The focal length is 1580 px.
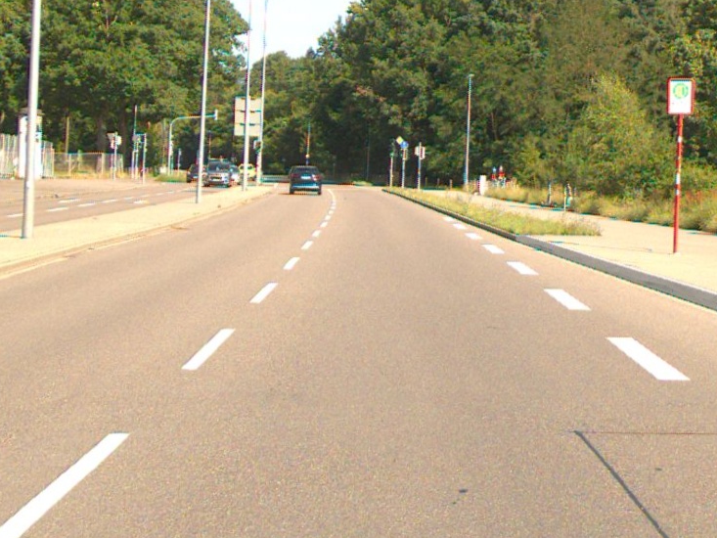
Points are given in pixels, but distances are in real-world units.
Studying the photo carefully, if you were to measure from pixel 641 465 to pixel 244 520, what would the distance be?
2405 mm

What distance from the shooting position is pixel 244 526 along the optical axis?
23.4 feet

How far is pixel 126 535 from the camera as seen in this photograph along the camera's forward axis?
6826 mm

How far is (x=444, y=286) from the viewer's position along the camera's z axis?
21.1 metres

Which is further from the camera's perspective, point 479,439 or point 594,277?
point 594,277

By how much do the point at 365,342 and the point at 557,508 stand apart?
23.0ft

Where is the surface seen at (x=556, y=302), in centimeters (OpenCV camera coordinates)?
(236, 39, 1887)

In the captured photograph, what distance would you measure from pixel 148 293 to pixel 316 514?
1229 centimetres

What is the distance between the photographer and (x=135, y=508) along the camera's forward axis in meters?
7.34

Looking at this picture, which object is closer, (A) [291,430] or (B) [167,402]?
(A) [291,430]

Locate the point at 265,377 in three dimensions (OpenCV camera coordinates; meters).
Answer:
(-0.69, 0.76, 11.89)

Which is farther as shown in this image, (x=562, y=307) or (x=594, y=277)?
(x=594, y=277)

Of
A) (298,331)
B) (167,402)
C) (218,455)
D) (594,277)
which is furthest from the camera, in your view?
(594,277)

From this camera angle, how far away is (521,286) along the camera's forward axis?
21.7 metres

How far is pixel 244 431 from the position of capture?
31.2 feet

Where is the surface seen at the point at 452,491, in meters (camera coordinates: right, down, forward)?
(0.45, 1.02, 7.67)

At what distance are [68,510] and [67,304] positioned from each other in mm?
10913

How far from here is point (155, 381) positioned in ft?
37.7

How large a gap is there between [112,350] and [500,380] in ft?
11.5

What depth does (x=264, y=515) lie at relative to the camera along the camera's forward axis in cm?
717

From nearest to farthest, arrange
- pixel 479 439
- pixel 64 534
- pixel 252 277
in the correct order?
1. pixel 64 534
2. pixel 479 439
3. pixel 252 277

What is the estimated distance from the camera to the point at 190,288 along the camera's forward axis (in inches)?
800

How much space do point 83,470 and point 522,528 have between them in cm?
248
